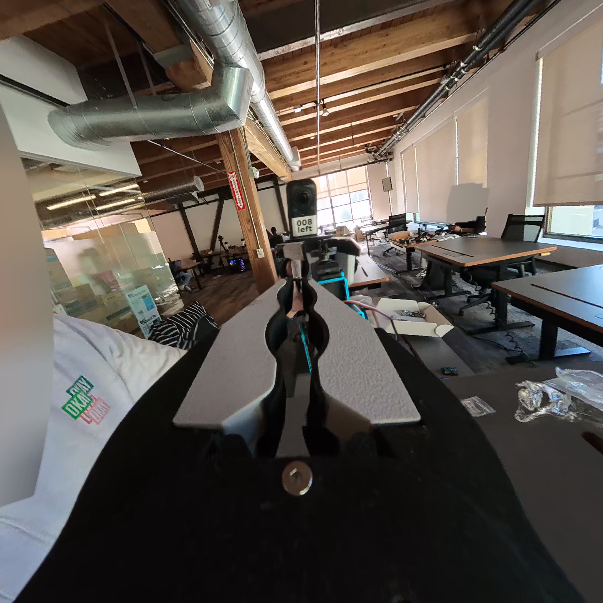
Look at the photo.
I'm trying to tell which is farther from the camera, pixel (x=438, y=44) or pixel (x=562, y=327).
Pixel (x=438, y=44)
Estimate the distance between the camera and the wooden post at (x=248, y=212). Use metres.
3.37 m
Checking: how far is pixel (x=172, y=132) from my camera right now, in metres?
2.44 m
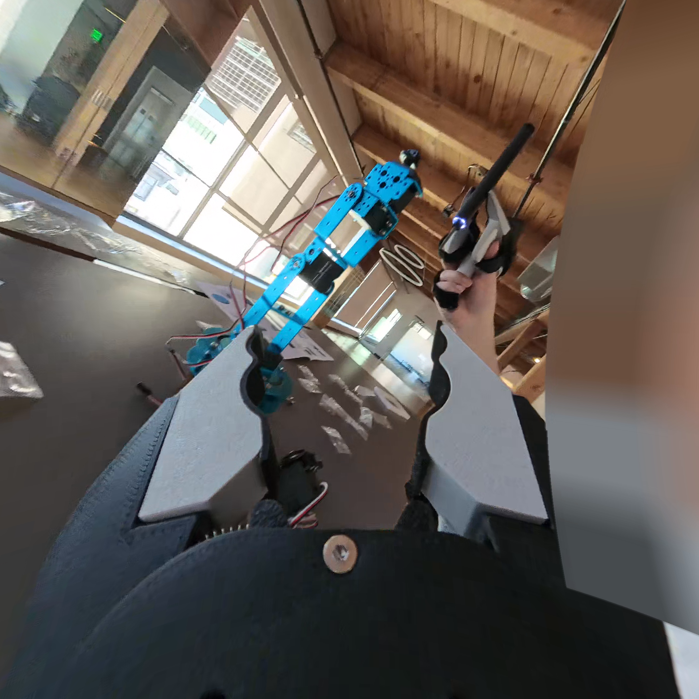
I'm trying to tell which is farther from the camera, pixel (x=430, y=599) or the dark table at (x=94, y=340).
The dark table at (x=94, y=340)
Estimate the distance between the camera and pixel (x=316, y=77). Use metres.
3.53 m
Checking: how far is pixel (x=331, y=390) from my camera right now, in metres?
0.71 m
